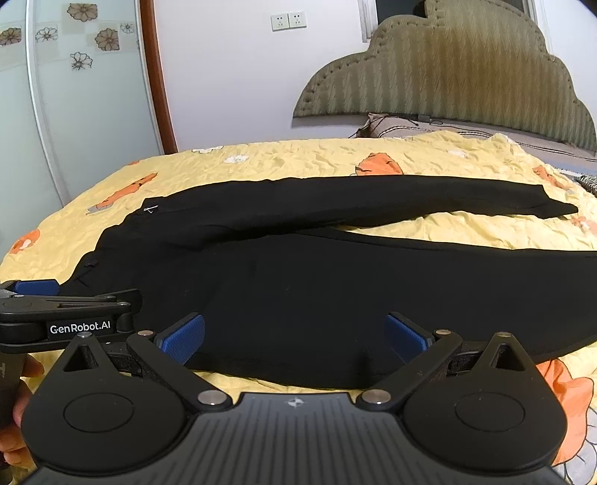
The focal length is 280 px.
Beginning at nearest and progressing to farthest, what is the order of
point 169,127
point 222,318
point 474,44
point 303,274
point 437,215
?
1. point 222,318
2. point 303,274
3. point 437,215
4. point 474,44
5. point 169,127

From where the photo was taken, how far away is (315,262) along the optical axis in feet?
0.893

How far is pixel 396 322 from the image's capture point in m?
0.117

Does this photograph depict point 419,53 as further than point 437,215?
Yes

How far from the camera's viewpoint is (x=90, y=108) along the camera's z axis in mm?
848

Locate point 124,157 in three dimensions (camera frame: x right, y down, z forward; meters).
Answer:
(-0.875, -0.471, 1.145)

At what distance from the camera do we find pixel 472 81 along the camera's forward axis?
1.041 m

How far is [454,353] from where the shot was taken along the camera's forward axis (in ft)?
0.248

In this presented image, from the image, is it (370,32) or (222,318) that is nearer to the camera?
(222,318)

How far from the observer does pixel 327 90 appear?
1229mm

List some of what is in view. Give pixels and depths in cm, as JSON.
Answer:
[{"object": "bedspread", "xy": [261, 164], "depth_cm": 61.3}]

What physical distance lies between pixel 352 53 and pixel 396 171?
1.043 meters

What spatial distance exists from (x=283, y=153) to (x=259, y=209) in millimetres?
367

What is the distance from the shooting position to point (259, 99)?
132.0cm

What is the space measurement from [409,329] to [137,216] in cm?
43.5

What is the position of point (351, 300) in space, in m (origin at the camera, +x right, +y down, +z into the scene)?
(0.047, 0.044, 0.234)

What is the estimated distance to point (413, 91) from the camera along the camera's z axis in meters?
1.160

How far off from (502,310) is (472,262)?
0.244 ft
